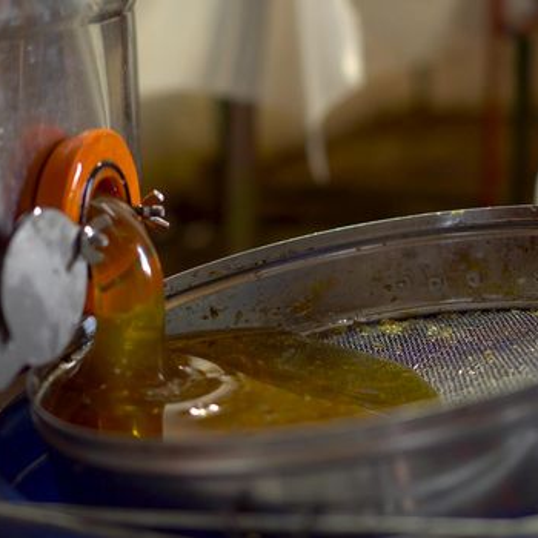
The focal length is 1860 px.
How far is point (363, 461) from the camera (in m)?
0.566
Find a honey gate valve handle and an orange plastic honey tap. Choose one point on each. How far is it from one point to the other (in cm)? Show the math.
Honey gate valve handle: at (23, 332), depth ≈ 64.1 cm
Orange plastic honey tap: at (92, 180), depth ≈ 69.6 cm
Offset across the image ≈ 5.8 cm
Depth offset = 69.6 - 64.1 = 5.5 cm
Straight-line distance = √(offset across the image² + depth offset²) = √(5.8² + 5.5²) = 8.0 cm
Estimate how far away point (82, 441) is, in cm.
59.4
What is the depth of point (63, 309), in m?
0.653
